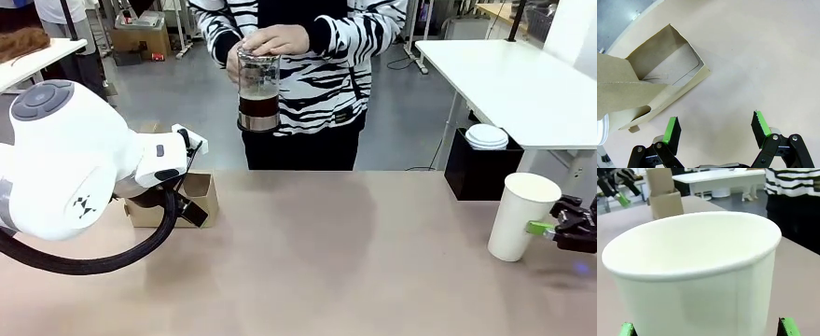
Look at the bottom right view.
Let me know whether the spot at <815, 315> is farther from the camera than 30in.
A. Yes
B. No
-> B
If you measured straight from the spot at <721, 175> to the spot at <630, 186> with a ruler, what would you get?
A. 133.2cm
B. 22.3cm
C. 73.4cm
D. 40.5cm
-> A
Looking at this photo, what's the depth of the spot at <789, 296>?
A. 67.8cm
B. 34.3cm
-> B
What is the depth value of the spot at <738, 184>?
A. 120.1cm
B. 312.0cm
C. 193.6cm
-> C
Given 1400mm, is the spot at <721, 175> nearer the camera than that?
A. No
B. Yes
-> A
